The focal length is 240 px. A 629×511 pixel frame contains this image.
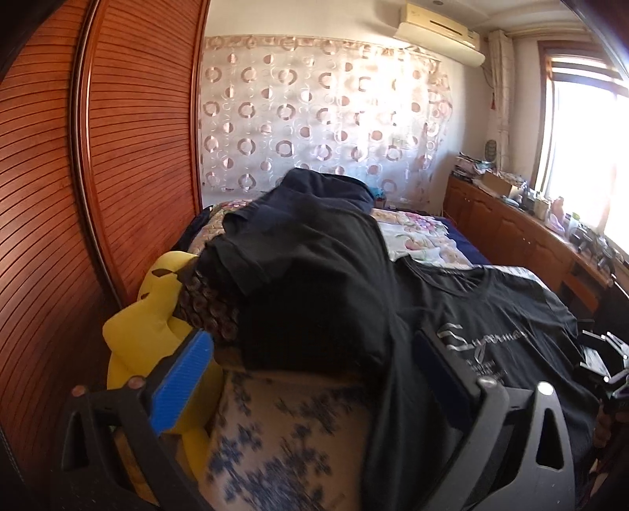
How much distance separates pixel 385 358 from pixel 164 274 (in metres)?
0.406

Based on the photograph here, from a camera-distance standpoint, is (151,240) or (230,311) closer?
(230,311)

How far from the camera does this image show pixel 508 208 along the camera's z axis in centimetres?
127.4

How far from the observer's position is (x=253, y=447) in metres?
0.149

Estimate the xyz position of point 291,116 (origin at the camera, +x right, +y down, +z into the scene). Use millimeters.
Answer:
(-164, -1176, 1691)

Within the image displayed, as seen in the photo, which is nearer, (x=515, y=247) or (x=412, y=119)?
(x=515, y=247)

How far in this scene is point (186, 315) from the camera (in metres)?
0.204

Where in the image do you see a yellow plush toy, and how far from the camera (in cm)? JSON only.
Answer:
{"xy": [153, 318], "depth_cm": 30.9}

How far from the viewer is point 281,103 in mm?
1628

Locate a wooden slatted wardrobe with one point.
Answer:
[79, 177]

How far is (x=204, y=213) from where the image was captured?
115.1 cm

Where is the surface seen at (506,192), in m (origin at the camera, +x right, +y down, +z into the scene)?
(1.467, -0.524, 1.326)

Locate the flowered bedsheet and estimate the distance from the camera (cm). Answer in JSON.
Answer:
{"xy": [283, 444], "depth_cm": 15.5}

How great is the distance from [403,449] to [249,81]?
218.2 cm

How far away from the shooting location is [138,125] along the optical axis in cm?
52.1

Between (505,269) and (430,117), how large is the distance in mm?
1888

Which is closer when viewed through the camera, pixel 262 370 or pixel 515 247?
pixel 262 370

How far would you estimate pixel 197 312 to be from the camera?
0.654ft

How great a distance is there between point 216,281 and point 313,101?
6.384 ft

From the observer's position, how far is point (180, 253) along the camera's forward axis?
0.467 meters
